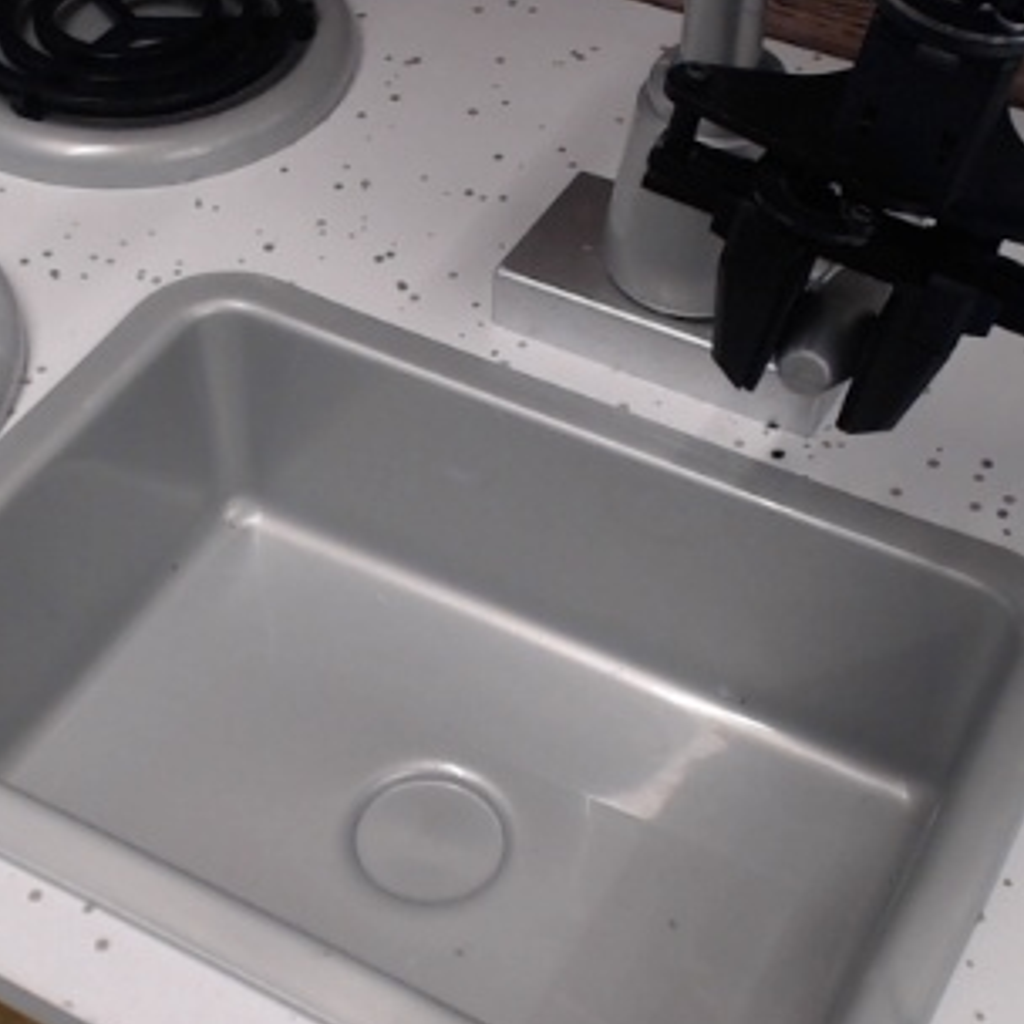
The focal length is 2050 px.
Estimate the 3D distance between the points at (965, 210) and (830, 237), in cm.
3.3
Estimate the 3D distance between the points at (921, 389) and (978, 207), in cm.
4.6
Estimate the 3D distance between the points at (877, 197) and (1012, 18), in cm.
4.9
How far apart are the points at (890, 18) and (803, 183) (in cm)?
5.9
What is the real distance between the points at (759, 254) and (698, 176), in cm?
2.2
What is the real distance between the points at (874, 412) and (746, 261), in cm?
4.7
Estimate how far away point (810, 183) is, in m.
0.441
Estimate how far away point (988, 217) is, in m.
0.412
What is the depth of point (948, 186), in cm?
40.9
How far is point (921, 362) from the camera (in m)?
0.437
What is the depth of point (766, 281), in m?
0.440
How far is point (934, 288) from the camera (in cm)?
42.3
